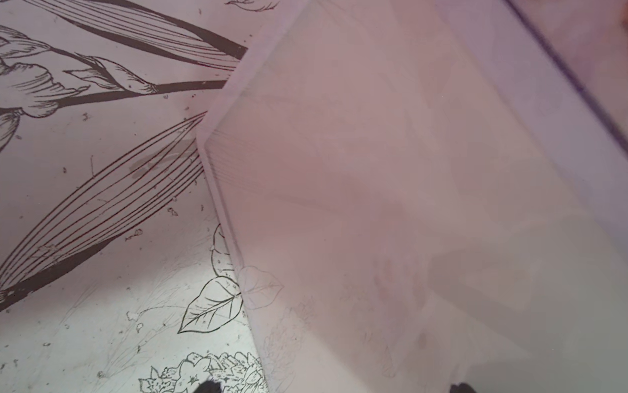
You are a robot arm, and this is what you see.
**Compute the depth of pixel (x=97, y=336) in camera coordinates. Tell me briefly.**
Roughly 7.3 inches.

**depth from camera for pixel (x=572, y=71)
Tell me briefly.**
Around 2.4 inches.

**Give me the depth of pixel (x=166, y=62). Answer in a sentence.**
It's roughly 8.8 inches from the lens.

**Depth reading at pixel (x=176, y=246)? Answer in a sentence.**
I'd say 8.0 inches.

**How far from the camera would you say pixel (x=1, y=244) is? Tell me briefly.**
7.2 inches or so.

